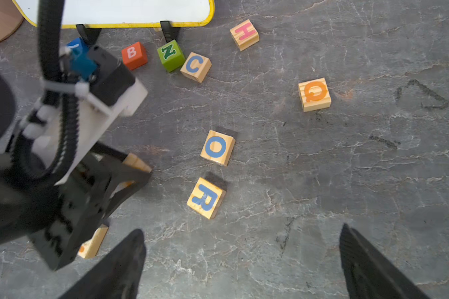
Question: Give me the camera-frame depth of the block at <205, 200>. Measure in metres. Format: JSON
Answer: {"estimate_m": 0.23}

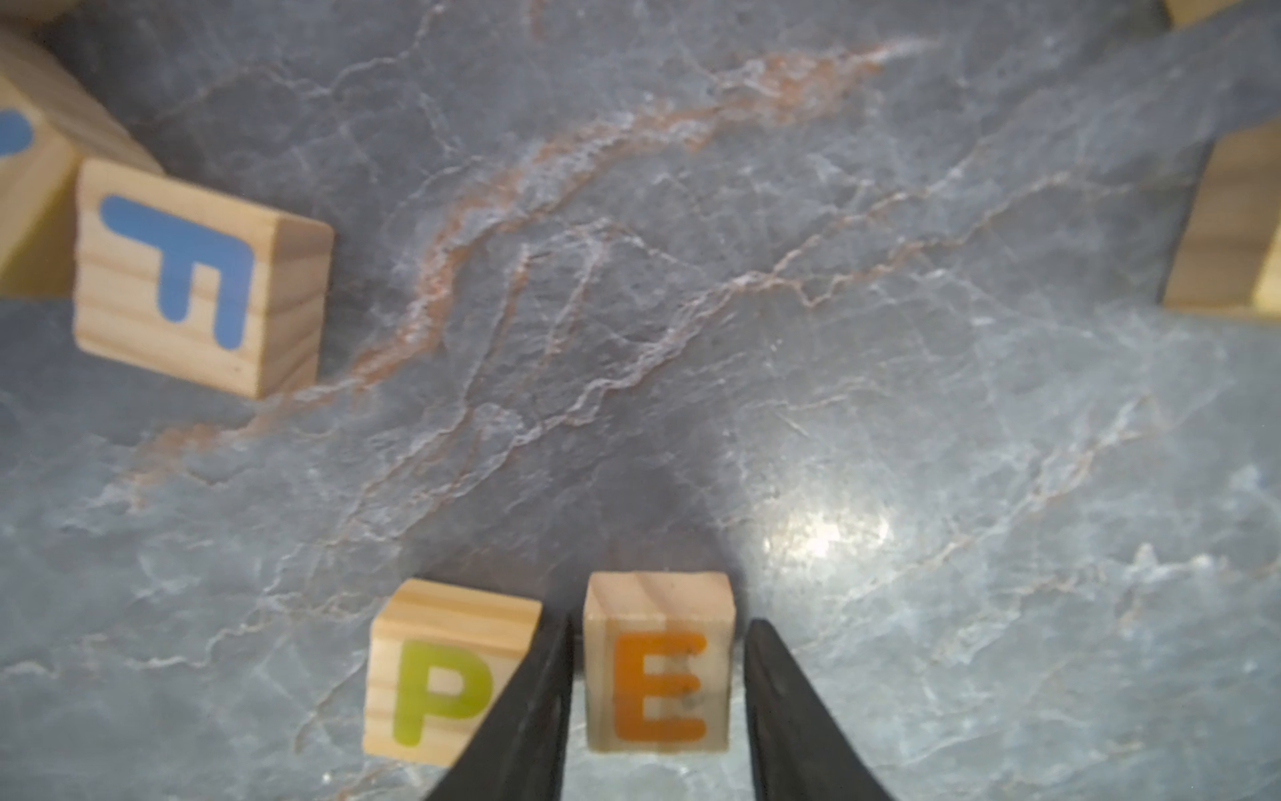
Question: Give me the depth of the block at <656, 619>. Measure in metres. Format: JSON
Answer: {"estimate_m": 0.09}

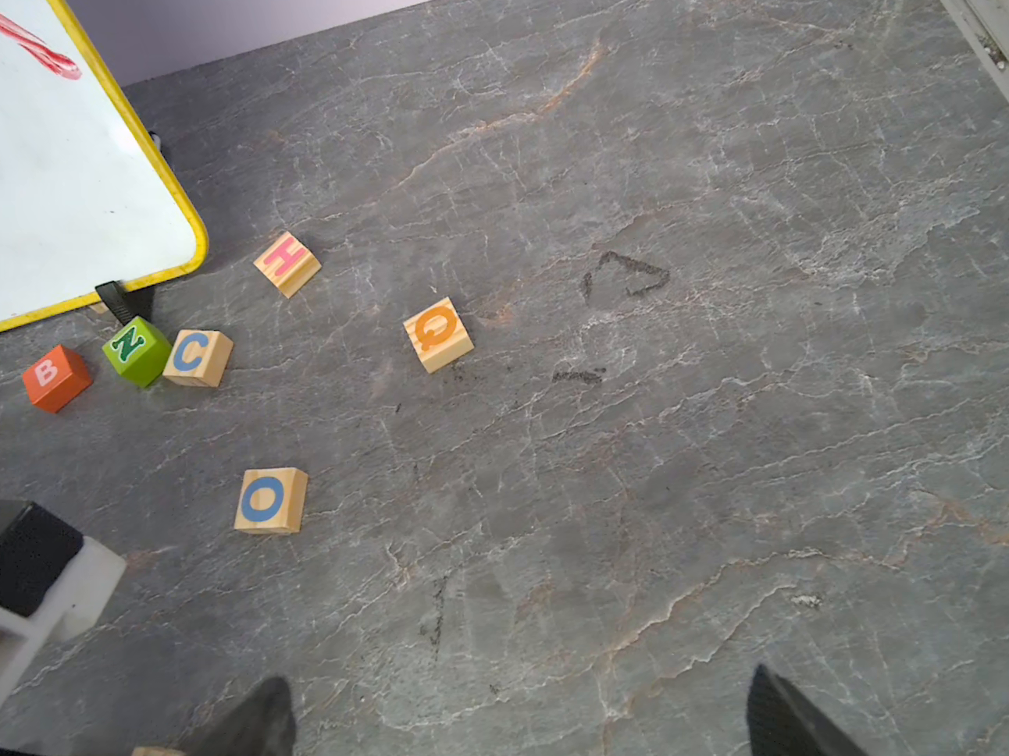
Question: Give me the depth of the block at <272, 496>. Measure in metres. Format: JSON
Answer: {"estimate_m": 0.28}

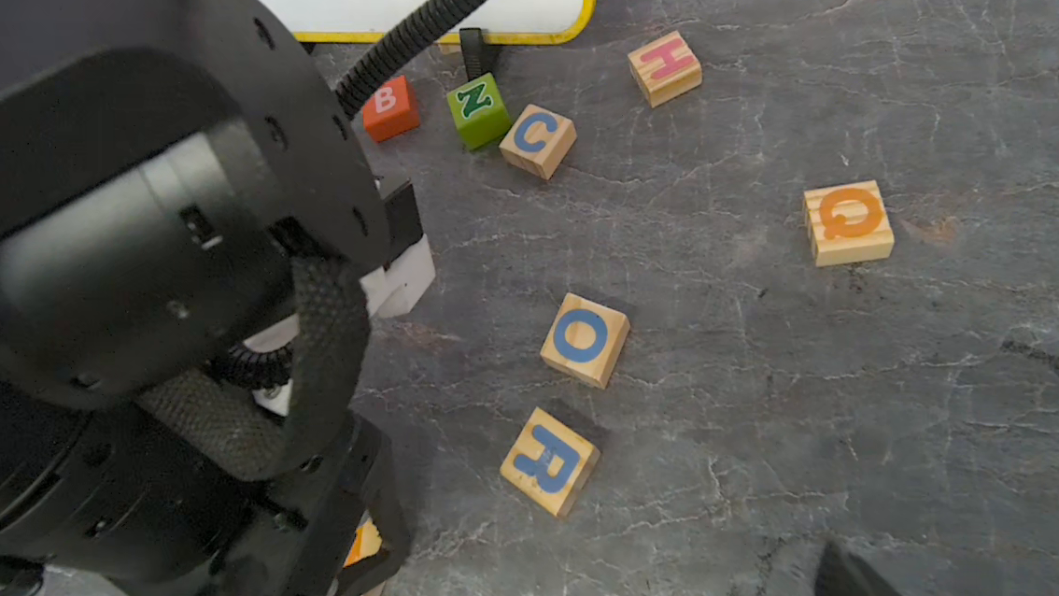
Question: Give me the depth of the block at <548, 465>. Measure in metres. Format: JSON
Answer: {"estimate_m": 0.25}

